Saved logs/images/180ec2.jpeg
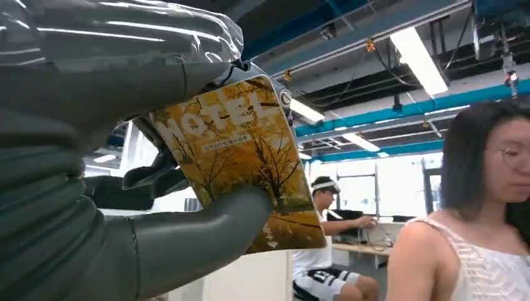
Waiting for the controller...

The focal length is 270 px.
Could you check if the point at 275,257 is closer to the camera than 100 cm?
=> yes
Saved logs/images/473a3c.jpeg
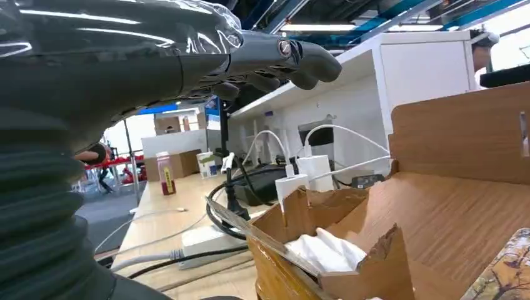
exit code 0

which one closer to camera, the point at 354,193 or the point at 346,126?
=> point at 354,193
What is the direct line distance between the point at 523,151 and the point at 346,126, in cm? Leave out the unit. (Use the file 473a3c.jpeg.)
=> 45.3
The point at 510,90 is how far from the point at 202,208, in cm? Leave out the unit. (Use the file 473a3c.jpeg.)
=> 53.3
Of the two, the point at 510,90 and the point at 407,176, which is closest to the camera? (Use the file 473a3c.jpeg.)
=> point at 510,90
